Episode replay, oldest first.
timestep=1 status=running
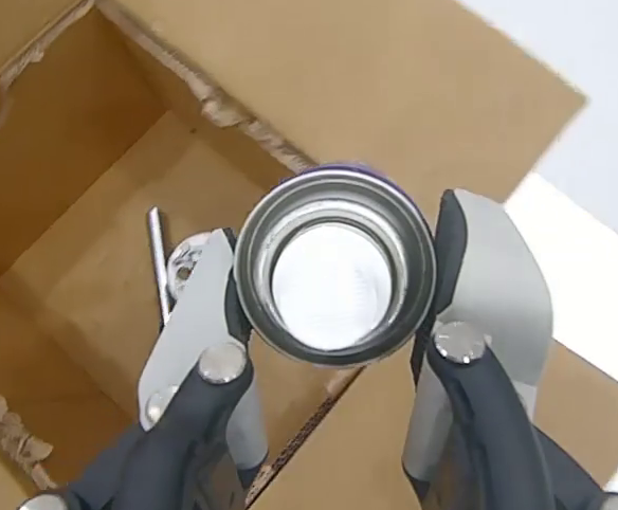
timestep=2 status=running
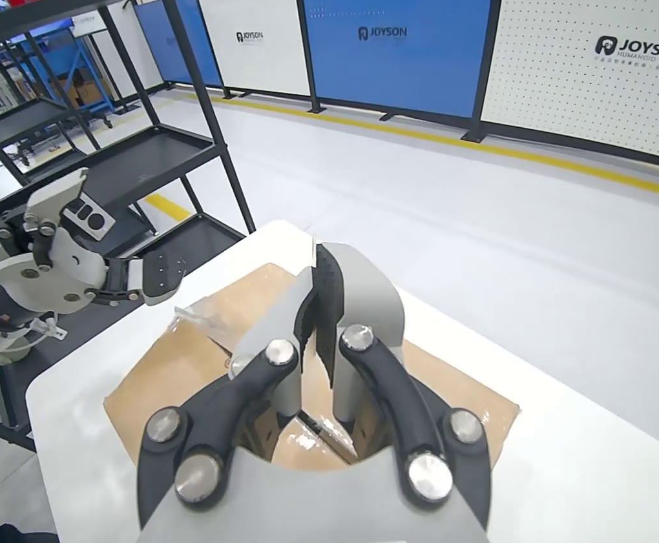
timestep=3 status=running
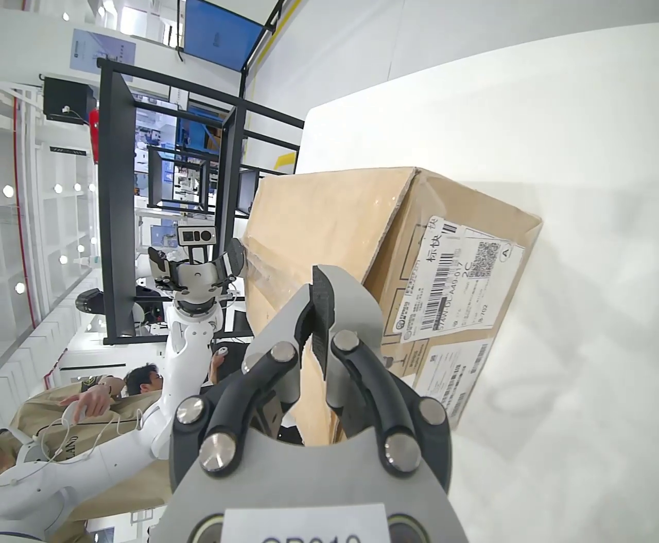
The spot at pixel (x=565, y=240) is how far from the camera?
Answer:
It's about 19.1cm away.
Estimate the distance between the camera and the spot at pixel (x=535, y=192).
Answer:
That's 20.9cm.
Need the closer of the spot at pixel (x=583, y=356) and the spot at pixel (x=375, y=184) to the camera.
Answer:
The closer one is the spot at pixel (x=375, y=184).
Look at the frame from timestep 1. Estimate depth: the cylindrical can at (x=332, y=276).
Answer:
About 10.1cm.
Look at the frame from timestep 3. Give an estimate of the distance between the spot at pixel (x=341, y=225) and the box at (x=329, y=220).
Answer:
That's roughly 1.7cm.
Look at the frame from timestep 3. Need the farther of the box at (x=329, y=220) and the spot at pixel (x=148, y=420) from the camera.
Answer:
The spot at pixel (x=148, y=420) is the more distant one.
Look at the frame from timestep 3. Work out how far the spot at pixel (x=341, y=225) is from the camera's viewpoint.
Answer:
I'd say 17.6cm.
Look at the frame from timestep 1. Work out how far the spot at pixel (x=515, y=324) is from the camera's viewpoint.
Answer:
That's 9.0cm.
